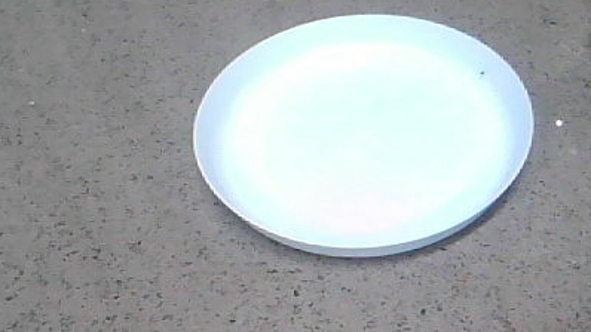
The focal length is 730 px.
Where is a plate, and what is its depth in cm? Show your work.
Location: (358, 135)
Endpoints: (193, 135), (530, 135)
Size in the image = 530 − 193 = 337 px
Real size ≈ 18.2 cm
Depth = focal length × real size ÷ size in the image = 730 × 18.2 ÷ 337 = 39.4 cm
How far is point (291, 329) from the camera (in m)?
0.341
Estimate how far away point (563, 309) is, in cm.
33.8
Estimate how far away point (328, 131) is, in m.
0.417
